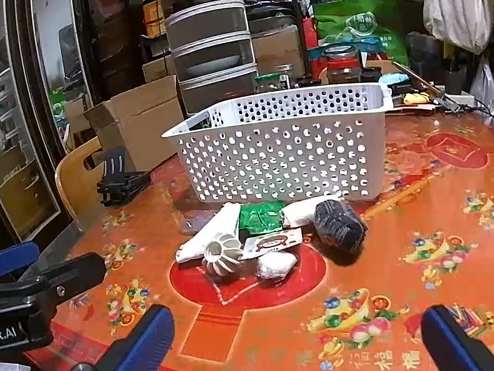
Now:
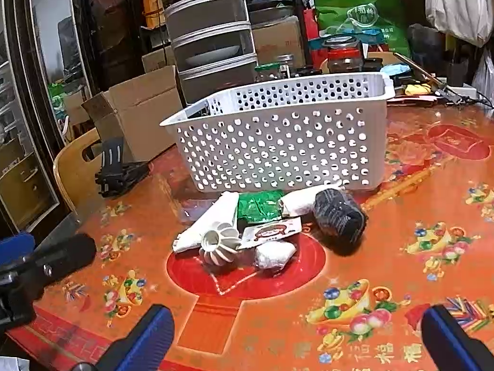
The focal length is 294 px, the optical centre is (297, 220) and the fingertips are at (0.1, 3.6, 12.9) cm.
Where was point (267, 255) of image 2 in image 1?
[268, 266]
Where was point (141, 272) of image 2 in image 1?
[145, 281]
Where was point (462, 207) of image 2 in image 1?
[460, 216]
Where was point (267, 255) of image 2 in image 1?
[268, 265]
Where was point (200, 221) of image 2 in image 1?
[202, 232]
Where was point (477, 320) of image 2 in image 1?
[474, 327]
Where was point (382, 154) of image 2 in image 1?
[381, 165]
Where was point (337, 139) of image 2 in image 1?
[336, 150]
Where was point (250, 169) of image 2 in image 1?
[251, 180]
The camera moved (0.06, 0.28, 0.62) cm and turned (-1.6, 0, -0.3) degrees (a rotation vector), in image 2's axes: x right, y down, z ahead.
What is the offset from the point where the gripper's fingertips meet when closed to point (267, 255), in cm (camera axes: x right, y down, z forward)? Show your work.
Match in image 1: (268, 266)
Lens distortion: small
Corrected for the turn = (268, 266) rotated by (1.6, 0, 0.3) degrees = (268, 257)
Disparity in y = 257 - 255 = 2 px, too small to triangulate
Depth by eye ~ 26.1 cm
Right of the camera = (x - centre x) * depth / focal length = (267 - 297) * 26.1 / 294 = -2.7 cm
Down from the camera = (y - centre y) * depth / focal length = (255 - 220) * 26.1 / 294 = 3.1 cm
From the fingertips = (right, down, depth) - fingertips = (-2.7, 3.1, 26.1) - (0.1, 3.6, 12.9) = (-2.8, -0.5, 13.2) cm
Would the fingertips close on that exact spot? no
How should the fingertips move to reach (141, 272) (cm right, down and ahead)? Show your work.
Match in image 1: (145, 281)
Lens distortion: too large to triangulate
Depth by eye ~ 30.3 cm
Right of the camera ~ -18.1 cm
Down from the camera ~ 6.0 cm
From the fingertips = (right, down, depth) - fingertips = (-18.1, 6.0, 30.3) - (0.1, 3.6, 12.9) = (-18.2, 2.4, 17.4) cm
Would the fingertips close on that exact spot? no
